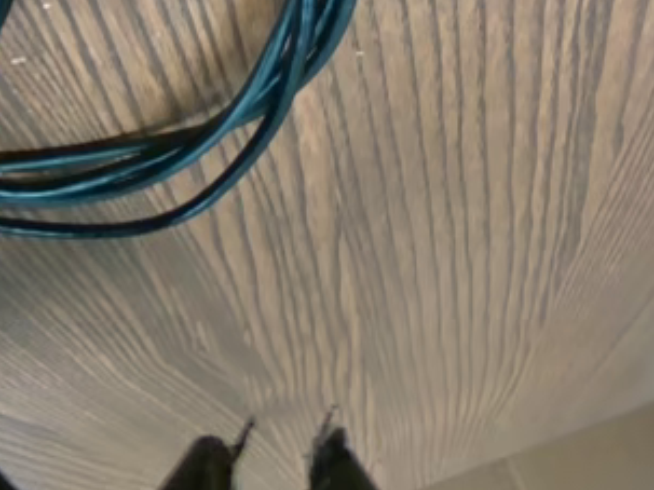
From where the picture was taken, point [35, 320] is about 250 millimetres away.
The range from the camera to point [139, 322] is 279 millimetres.
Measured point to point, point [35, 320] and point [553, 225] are 232 millimetres apart.
